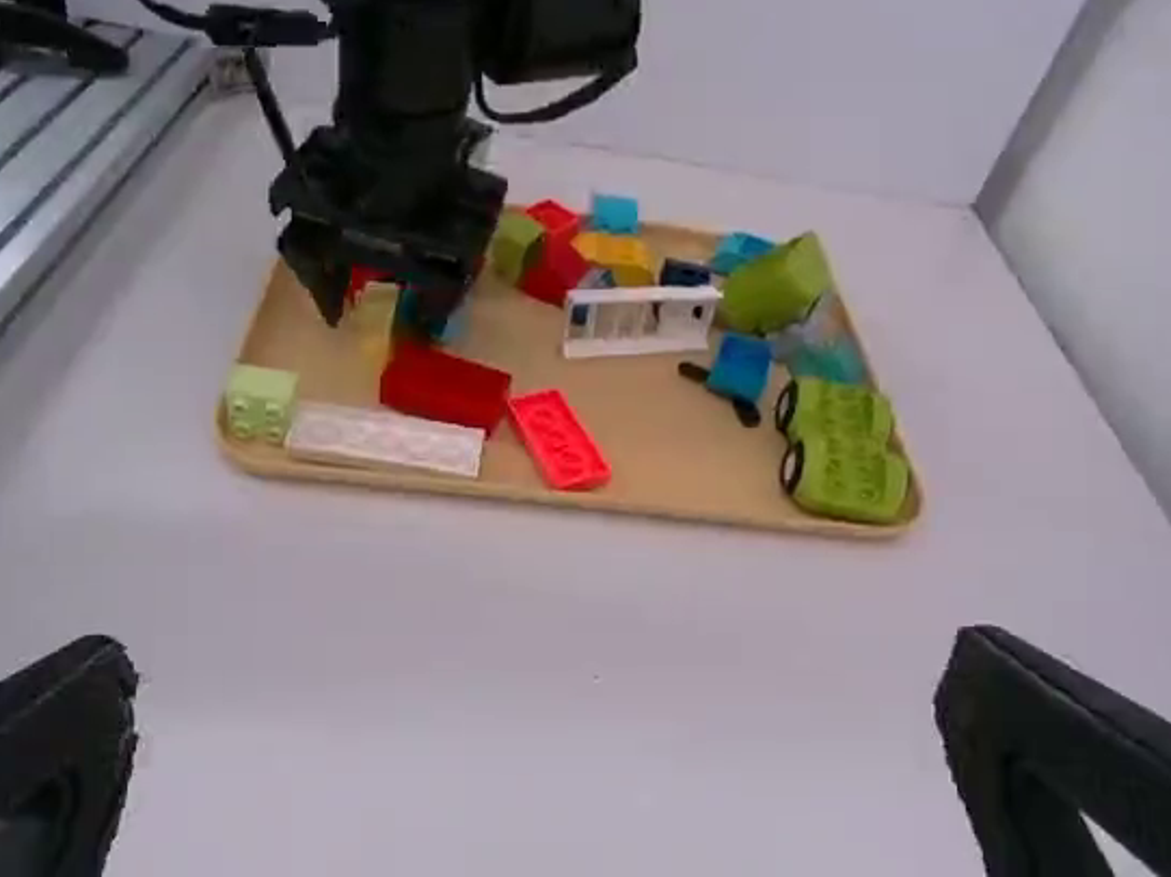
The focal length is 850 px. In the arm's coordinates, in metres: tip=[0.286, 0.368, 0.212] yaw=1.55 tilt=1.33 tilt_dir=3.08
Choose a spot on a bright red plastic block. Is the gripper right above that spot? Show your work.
Bright red plastic block: pixel (569, 461)
Where the gripper would land: below the image
Error right in the image ~ 0.051 m
Error up in the image ~ 0.255 m
Image right, in the arm's axes = (cos(yaw), sin(yaw)) = (cos(1.55), sin(1.55)) = (0.021, 1.000)
Image up, in the arm's axes = (-sin(yaw), cos(yaw)) = (-1.000, 0.021)
Move = error right * image right + error up * image up = 0.051 * (0.021, 1.000) + 0.255 * (-1.000, 0.021) = (-0.254, 0.056) m
Target = tip + move = (0.286, 0.368) + (-0.254, 0.056) = (0.032, 0.424) m
Length of the move = sqrt((-0.254)**2 + 0.056**2) = 0.260 m
Lined up (within 0.02 m)? 0.260 >= 0.02, so no
